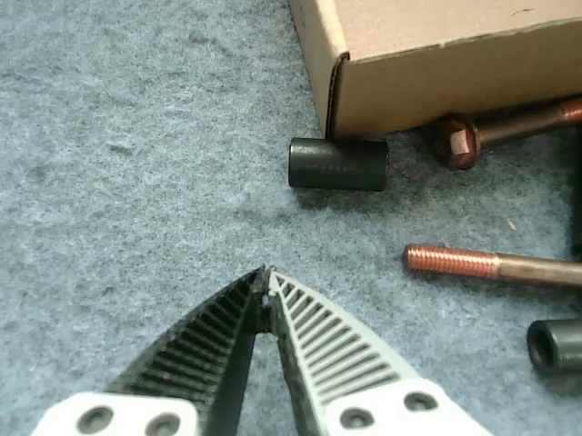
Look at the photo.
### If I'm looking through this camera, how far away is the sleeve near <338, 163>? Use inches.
5.6 inches.

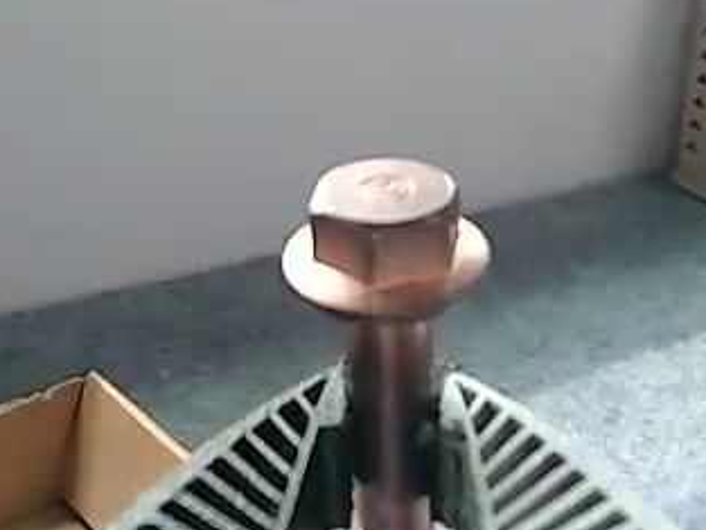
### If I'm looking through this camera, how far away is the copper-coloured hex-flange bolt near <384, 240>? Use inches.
4.2 inches.

